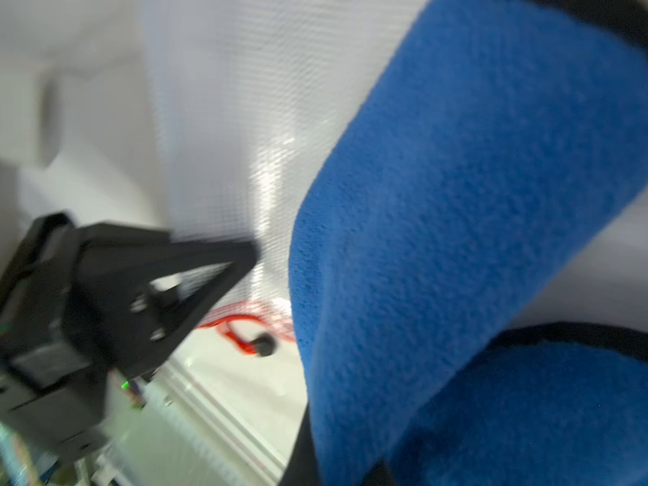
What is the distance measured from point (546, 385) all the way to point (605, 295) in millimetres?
38

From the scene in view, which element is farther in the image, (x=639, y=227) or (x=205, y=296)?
(x=205, y=296)

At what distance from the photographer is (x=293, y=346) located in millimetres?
191

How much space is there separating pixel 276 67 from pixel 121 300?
0.412 ft

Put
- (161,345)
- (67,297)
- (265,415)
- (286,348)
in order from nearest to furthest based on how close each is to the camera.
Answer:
(67,297) → (161,345) → (286,348) → (265,415)

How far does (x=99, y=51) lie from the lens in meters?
0.175

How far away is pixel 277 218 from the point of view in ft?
0.495

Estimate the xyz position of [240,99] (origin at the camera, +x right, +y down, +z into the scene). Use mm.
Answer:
(-39, -63, 129)

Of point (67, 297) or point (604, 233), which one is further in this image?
point (67, 297)

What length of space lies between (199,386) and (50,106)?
257mm

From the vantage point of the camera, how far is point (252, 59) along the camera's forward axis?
0.391 ft

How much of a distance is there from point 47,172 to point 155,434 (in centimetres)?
32.9

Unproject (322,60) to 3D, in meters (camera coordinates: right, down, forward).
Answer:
(0.000, -0.068, 0.108)

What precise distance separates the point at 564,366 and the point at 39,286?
208 millimetres

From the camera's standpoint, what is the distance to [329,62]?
10.7 centimetres

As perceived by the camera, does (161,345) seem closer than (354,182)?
No

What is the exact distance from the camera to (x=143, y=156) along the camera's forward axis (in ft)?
0.627

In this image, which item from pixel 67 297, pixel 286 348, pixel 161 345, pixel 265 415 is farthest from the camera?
pixel 265 415

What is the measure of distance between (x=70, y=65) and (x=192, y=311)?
183 mm

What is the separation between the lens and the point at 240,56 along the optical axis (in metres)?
0.121

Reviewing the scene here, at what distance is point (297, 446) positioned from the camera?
0.069 metres

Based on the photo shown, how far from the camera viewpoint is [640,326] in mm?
94

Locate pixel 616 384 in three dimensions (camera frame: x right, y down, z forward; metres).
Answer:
(0.099, 0.045, 0.089)
